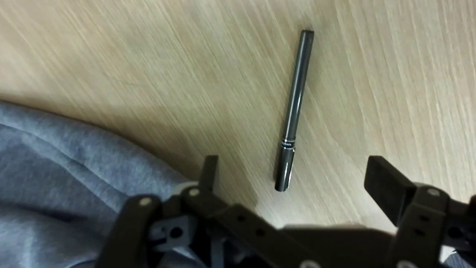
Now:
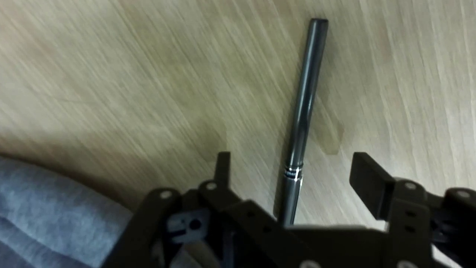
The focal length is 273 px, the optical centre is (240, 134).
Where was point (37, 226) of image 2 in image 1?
[105, 170]
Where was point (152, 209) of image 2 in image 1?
on the gripper
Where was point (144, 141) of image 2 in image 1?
[180, 115]
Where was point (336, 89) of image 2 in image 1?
[321, 82]
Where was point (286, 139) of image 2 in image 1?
[283, 118]
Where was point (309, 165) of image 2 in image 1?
[301, 139]
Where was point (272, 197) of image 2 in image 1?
[272, 164]
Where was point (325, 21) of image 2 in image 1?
[312, 32]
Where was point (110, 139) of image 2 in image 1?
[155, 113]
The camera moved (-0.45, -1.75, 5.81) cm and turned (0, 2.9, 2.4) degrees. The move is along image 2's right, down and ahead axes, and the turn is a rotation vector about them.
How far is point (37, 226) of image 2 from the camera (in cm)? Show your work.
Same point in image 1: (105, 170)
Lens distortion: small
With the camera's turn undone = (105, 170) rotated by (0, -2.9, -2.4) degrees = (89, 177)
Parallax in x = 89 - 37 = 52 px
Pixels from centre = 89 - 240 = -151 px
Depth = (focal length × move right - pixels from centre × move ahead) / parallax = (273 × (-0.45) - (-151) × 5.81) / 52 = (-122.85 - (-877.31)) / 52 = 754.46 / 52 = 14.5 cm
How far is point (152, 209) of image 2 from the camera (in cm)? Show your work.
Same point in image 1: it moves with the camera, so can't triangulate
Depth ≈ 10.3 cm
